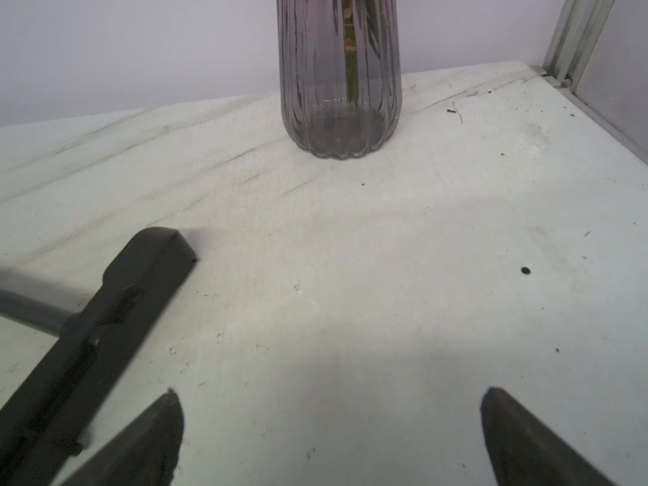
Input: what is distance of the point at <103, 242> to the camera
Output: 23.0 centimetres
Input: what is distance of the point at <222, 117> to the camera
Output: 32.8 centimetres
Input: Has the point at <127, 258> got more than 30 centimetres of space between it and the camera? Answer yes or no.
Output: No
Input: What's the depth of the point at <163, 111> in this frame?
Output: 35.0 centimetres
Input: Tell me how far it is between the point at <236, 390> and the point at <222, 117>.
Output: 26.4 centimetres
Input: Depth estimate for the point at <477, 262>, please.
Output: 18.8 centimetres
